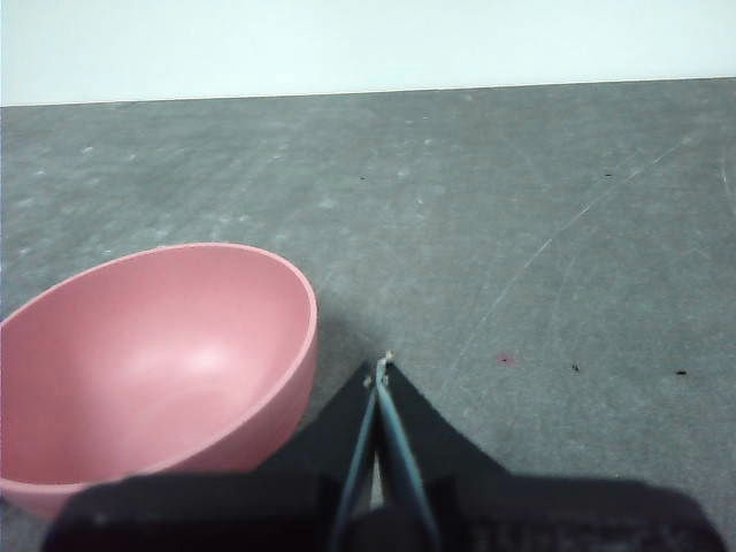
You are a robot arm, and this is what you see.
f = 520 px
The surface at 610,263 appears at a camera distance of 14.0 inches.
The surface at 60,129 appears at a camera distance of 28.2 inches.
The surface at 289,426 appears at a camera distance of 8.3 inches.
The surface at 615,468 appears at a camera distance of 9.2 inches.
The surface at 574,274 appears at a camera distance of 13.8 inches.
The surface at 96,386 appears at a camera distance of 10.7 inches.
